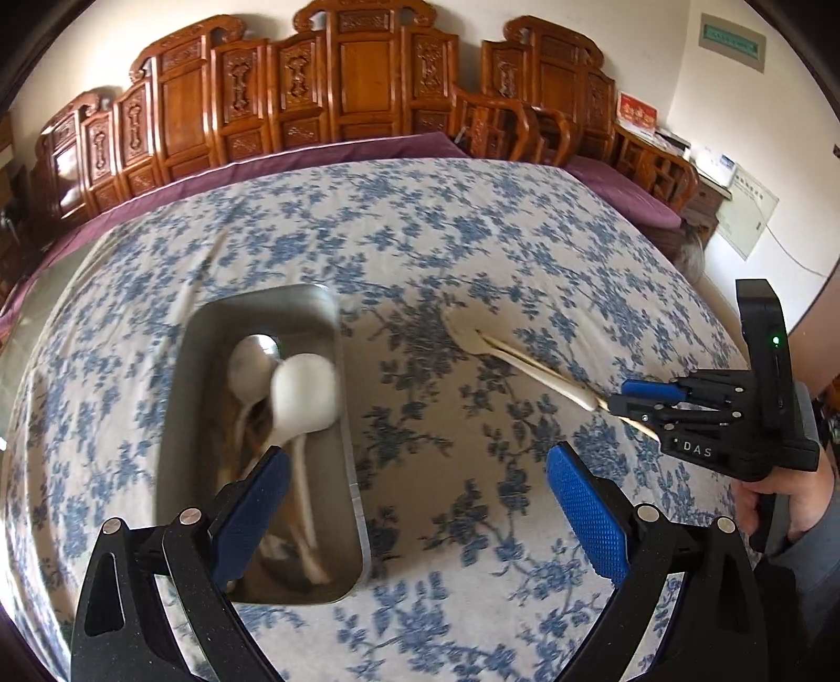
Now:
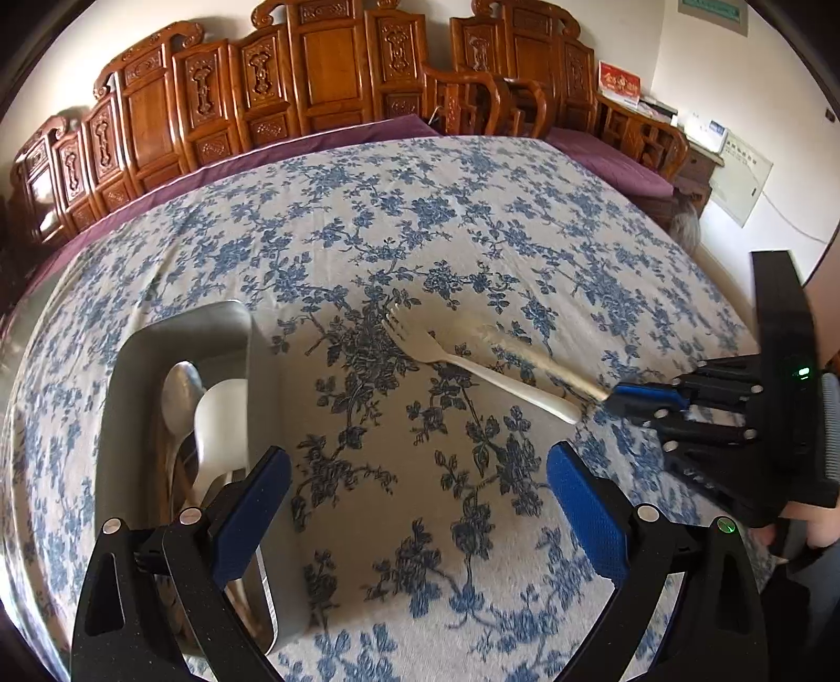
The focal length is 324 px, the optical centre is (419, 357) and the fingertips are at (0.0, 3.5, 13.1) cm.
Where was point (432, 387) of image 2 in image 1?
[479, 374]
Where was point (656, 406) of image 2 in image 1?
[654, 402]
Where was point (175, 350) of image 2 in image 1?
[243, 325]
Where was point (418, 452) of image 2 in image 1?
[469, 425]
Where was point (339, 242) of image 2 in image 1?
[391, 247]
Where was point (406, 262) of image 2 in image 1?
[452, 271]
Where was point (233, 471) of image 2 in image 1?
[307, 433]
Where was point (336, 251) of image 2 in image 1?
[389, 254]
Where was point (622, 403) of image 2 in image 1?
[625, 403]
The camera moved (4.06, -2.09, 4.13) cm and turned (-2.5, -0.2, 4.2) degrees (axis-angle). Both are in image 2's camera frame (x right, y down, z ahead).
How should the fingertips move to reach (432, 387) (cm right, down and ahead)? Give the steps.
Match in image 1: (479, 374)
Lens distortion: small
Corrected for the turn = (479, 374) rotated by (2.5, 0.2, -4.2) degrees = (481, 355)
Disparity in x = 481 - 432 = 49 px
Pixels from centre = 481 - 419 = 62 px
Depth = (focal length * move right - pixels from centre * move ahead) / disparity = (324 * 4.06 - 62 * 4.13) / 49 = (1315.44 - 256.06) / 49 = 1059.38 / 49 = 21.6 cm
Right of the camera = (x - centre x) * depth / focal length = (432 - 419) * 21.6 / 324 = 0.9 cm
Down from the camera = (y - centre y) * depth / focal length = (387 - 357) * 21.6 / 324 = 2.0 cm
Offset = (right, down, depth) - fingertips = (0.9, 2.0, 21.6) - (0.0, 3.5, 13.1) = (0.9, -1.5, 8.5) cm
Between the fingers? no
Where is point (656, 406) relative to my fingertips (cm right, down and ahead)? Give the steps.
Match in image 1: (654, 402)
Lens distortion: too large to triangulate
Depth by eye: about 16.1 cm
Right of the camera: about 14.8 cm
Down from the camera: about 3.1 cm
Offset = (right, down, depth) - fingertips = (14.8, 3.1, 16.1) - (0.0, 3.5, 13.1) = (14.8, -0.4, 3.0) cm
Between the fingers? no
